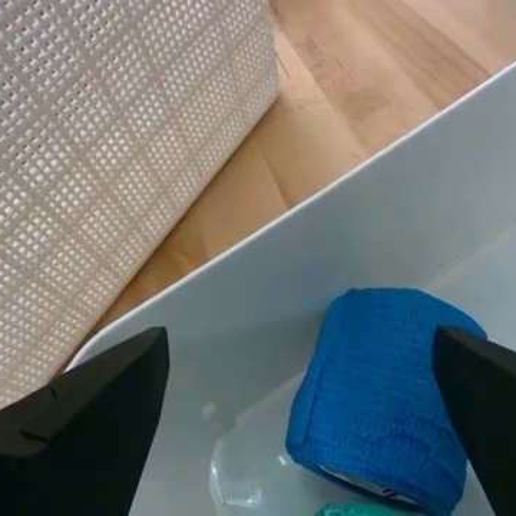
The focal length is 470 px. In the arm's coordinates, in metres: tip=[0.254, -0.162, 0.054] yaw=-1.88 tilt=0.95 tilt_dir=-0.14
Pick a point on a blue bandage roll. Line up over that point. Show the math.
Blue bandage roll: at (380, 402)
Going straight down, the gripper lands at: (320, 382)
Gap right in the image ~ 0.016 m
Gap up in the image ~ -0.007 m
Image right, in the arm's axes = (cos(yaw), sin(yaw)) = (cos(-1.88), sin(-1.88)) = (-0.304, -0.953)
Image up, in the arm's axes = (-sin(yaw), cos(yaw)) = (0.953, -0.304)
Move = gap right * image right + gap up * image up = 0.016 * (-0.304, -0.953) + (-0.007) * (0.953, -0.304) = (-0.012, -0.013) m
Goal = tip + move = (0.254, -0.162) + (-0.012, -0.013) = (0.242, -0.175) m
Length of the move = sqrt((-0.012)**2 + (-0.013)**2) = 0.018 m
Lined up before the move (within 0.02 m)? 0.018 < 0.02, so yes
